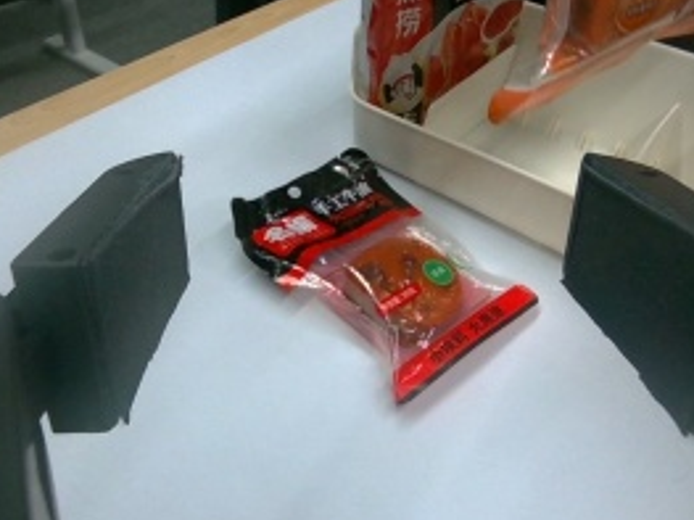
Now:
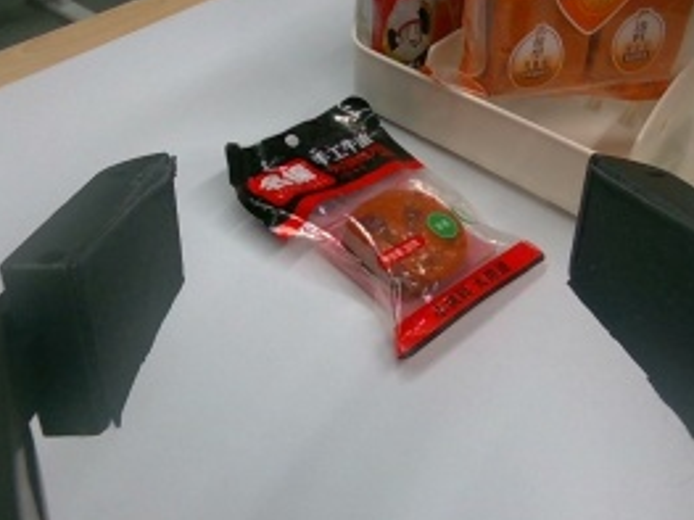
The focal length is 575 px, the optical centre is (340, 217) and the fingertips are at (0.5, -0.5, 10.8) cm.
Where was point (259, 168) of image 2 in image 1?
[263, 220]
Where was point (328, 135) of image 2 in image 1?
[329, 186]
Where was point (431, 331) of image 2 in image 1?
[428, 376]
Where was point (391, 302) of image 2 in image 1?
[390, 348]
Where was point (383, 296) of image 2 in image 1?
[382, 343]
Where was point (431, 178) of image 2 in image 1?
[428, 225]
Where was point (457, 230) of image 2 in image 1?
[453, 277]
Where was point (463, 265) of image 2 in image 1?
[458, 310]
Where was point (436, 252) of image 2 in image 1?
[432, 298]
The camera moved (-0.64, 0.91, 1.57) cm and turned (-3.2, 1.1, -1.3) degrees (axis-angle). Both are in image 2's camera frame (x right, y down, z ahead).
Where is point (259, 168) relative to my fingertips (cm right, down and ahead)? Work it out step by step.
Match in image 1: (263, 220)
Lens distortion: small
Corrected for the turn = (263, 220) rotated by (3.2, -1.1, 1.3) degrees = (252, 186)
Disparity in y = 186 - 168 = 18 px
Pixels from centre = 186 - 217 = -31 px
Depth = (focal length * move down - pixels from centre * move ahead) / disparity = (575 * 0.91 - (-31) * 1.57) / 18 = (523.25 - (-48.67)) / 18 = 571.92 / 18 = 31.8 cm
Right of the camera = (x - centre x) * depth / focal length = (259 - 340) * 31.8 / 575 = -4.5 cm
Down from the camera = (y - centre y) * depth / focal length = (168 - 217) * 31.8 / 575 = -2.7 cm
From the fingertips = (right, down, depth) - fingertips = (-4.5, -2.7, 31.8) - (0.5, -0.5, 10.8) = (-5.0, -2.2, 21.0) cm
Between the fingers? no
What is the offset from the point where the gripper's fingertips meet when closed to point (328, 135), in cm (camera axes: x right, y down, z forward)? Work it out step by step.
Match in image 1: (329, 186)
Lens distortion: small
Corrected for the turn = (329, 186) rotated by (3.2, -1.1, 1.3) degrees = (319, 153)
Disparity in y = 153 - 135 = 18 px
Pixels from centre = 153 - 217 = -64 px
Depth = (focal length * move down - pixels from centre * move ahead) / disparity = (575 * 0.91 - (-64) * 1.57) / 18 = (523.25 - (-100.48)) / 18 = 623.73 / 18 = 34.7 cm
Right of the camera = (x - centre x) * depth / focal length = (328 - 340) * 34.7 / 575 = -0.7 cm
Down from the camera = (y - centre y) * depth / focal length = (135 - 217) * 34.7 / 575 = -4.9 cm
From the fingertips = (right, down, depth) - fingertips = (-0.7, -4.9, 34.7) - (0.5, -0.5, 10.8) = (-1.2, -4.4, 23.9) cm
Between the fingers? no
